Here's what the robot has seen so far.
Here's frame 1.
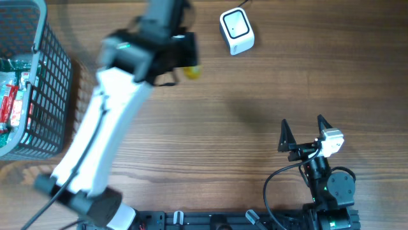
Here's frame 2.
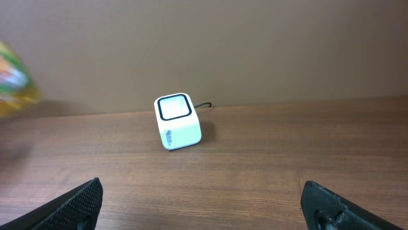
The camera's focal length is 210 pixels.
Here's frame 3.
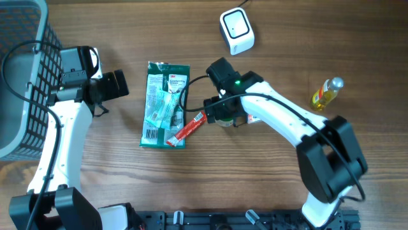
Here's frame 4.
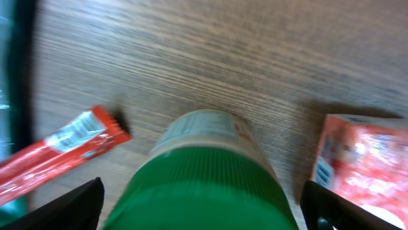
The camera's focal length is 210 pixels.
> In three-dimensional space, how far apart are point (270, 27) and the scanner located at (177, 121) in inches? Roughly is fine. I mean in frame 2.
about 13 inches
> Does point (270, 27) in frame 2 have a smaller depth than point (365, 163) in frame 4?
no
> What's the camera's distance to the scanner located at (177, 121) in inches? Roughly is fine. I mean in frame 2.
about 18 inches
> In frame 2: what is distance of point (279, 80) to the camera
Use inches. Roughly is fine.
about 23 inches
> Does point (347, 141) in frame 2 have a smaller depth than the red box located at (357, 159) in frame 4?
no
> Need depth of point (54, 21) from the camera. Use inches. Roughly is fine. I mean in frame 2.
about 24 inches
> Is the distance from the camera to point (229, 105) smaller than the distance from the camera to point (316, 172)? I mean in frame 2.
no
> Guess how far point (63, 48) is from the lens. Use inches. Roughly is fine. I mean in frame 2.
about 25 inches
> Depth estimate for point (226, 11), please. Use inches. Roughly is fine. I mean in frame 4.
about 5 inches
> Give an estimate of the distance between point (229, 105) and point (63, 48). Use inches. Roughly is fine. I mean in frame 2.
about 21 inches
